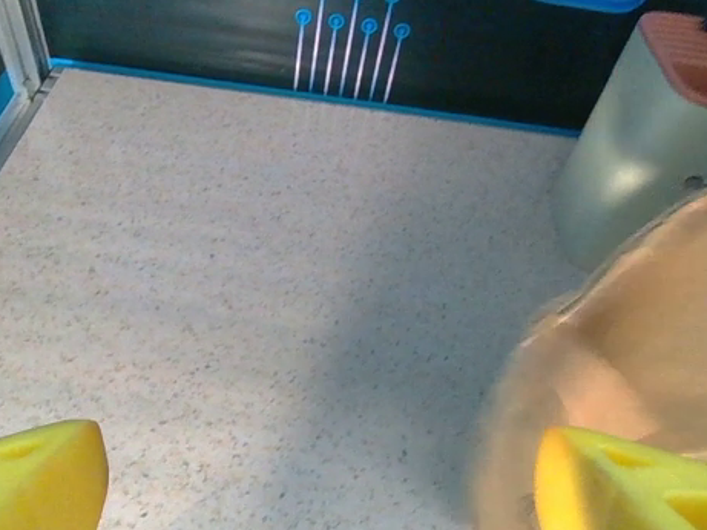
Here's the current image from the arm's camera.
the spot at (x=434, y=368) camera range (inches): 19.6
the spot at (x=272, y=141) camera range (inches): 25.0
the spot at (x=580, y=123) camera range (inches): 29.3
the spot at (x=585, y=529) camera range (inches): 3.2
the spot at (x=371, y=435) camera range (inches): 17.8
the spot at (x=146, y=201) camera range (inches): 21.8
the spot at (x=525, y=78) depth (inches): 27.5
